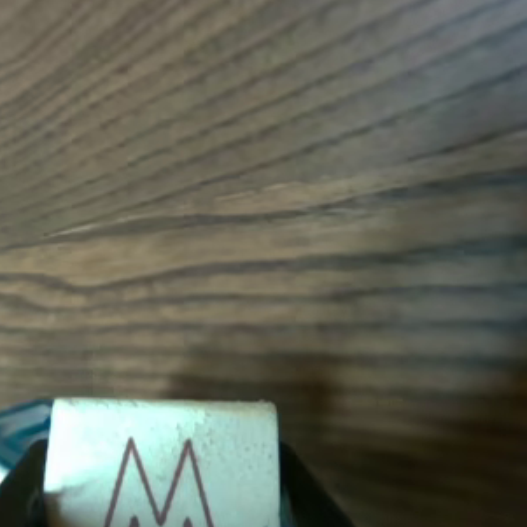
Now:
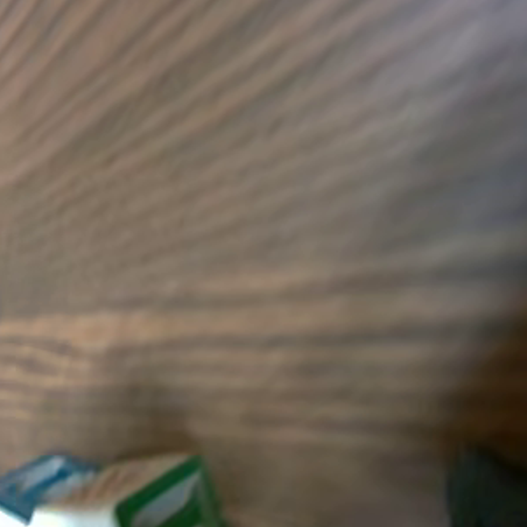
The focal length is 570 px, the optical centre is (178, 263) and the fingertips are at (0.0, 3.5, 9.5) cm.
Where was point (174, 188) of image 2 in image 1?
[198, 93]
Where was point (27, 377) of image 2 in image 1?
[12, 318]
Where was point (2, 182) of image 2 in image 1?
[3, 101]
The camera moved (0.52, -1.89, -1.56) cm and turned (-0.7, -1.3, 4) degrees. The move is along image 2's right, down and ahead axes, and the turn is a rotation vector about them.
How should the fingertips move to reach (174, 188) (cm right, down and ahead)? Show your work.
Match in image 1: (198, 93)
Lens distortion: small
With the camera's turn undone = (198, 93) rotated by (0.7, 1.3, -4) degrees = (199, 84)
Disparity in y = 84 - 188 = -104 px
Pixels from centre = 84 - 263 = -179 px
Depth = (focal length * move down - pixels from centre * move ahead) / disparity = (570 * (-1.89) - (-179) * (-1.56)) / (-104) = (-1077.3 - 279.24) / (-104) = -1356.54 / (-104) = 13.0 cm
Right of the camera = (x - centre x) * depth / focal length = (174 - 178) * 13.0 / 570 = -0.1 cm
Down from the camera = (y - centre y) * depth / focal length = (188 - 263) * 13.0 / 570 = -1.7 cm
From the fingertips = (right, down, depth) - fingertips = (-0.1, -1.7, 13.0) - (0.0, 3.5, 9.5) = (-0.1, -5.2, 3.5) cm
Between the fingers? no
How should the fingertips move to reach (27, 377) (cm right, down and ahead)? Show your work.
Match in image 1: (12, 318)
Lens distortion: small
With the camera's turn undone = (12, 318) rotated by (0.7, 1.3, -4) degrees = (30, 322)
Disparity in y = 322 - 377 = -55 px
Pixels from centre = 322 - 263 = 59 px
Depth = (focal length * move down - pixels from centre * move ahead) / disparity = (570 * (-1.89) - 59 * (-1.56)) / (-55) = (-1077.3 - (-92.04)) / (-55) = -985.26 / (-55) = 17.9 cm
Right of the camera = (x - centre x) * depth / focal length = (27 - 178) * 17.9 / 570 = -4.7 cm
Down from the camera = (y - centre y) * depth / focal length = (377 - 263) * 17.9 / 570 = 3.6 cm
From the fingertips = (right, down, depth) - fingertips = (-4.7, 3.6, 17.9) - (0.0, 3.5, 9.5) = (-4.7, 0.1, 8.4) cm
Between the fingers? no
